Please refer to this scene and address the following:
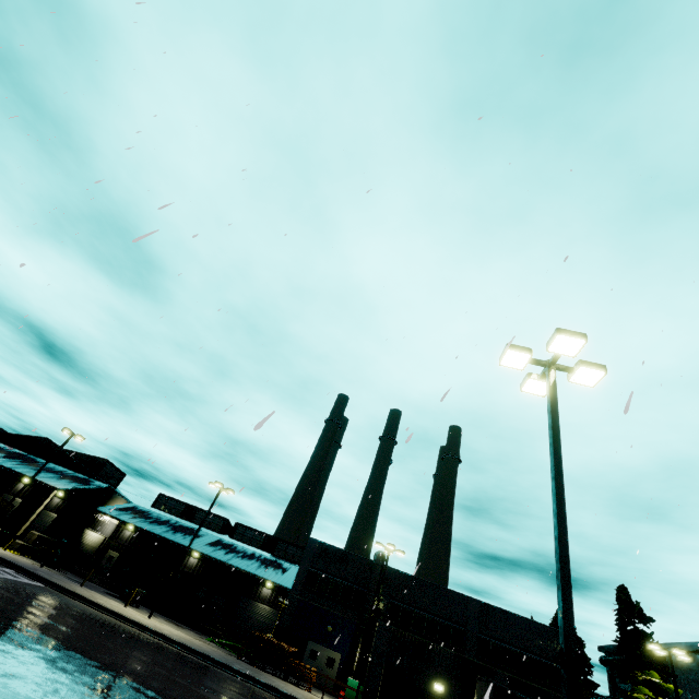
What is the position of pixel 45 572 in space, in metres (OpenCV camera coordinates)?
(-22.22, 16.32, 25.53)

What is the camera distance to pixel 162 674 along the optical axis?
45.6ft

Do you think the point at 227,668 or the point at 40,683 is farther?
the point at 227,668

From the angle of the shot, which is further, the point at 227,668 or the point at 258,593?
the point at 258,593

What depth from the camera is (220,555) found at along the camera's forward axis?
36.8 metres

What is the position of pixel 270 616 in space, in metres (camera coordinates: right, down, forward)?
(-8.53, 28.77, 37.66)

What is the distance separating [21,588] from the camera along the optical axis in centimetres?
1852

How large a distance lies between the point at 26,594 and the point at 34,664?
38.2ft

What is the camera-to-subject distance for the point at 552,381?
8.86 meters

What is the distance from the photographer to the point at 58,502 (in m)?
39.2

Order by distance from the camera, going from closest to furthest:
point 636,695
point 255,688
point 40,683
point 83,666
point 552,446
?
point 552,446
point 40,683
point 83,666
point 255,688
point 636,695

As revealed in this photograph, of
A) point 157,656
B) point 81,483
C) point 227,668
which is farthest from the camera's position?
point 81,483

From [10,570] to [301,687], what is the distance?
2122 cm

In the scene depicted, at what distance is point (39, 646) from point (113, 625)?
10.4 meters

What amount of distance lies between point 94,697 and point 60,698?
1.21 meters

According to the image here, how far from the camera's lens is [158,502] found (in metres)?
48.0

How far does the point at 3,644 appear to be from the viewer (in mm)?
9969

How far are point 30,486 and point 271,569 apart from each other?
2968cm

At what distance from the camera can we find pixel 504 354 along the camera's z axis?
30.9ft

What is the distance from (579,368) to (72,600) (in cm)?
3005

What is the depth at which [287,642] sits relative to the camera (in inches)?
1199

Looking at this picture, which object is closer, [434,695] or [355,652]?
[434,695]

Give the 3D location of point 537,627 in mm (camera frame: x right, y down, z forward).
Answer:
(16863, 24878, 31281)
